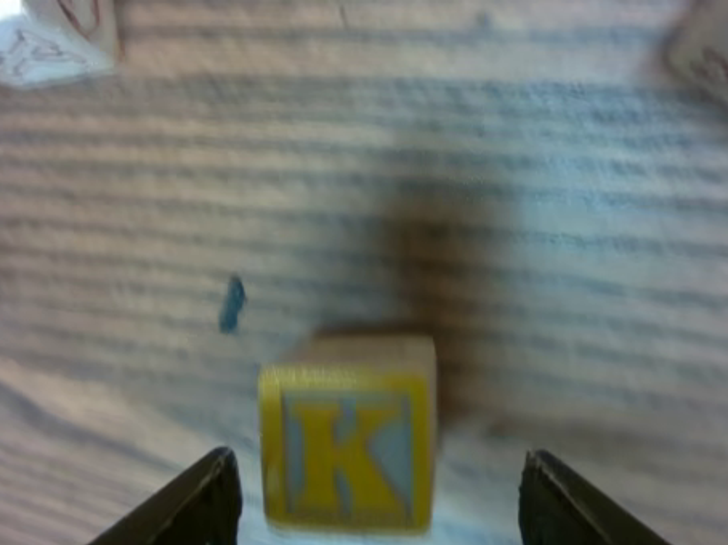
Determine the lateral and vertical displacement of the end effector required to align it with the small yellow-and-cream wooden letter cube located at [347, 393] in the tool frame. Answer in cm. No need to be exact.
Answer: 0 to the left, 2 up
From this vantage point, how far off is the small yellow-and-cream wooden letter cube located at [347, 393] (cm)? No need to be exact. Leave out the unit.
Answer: 9
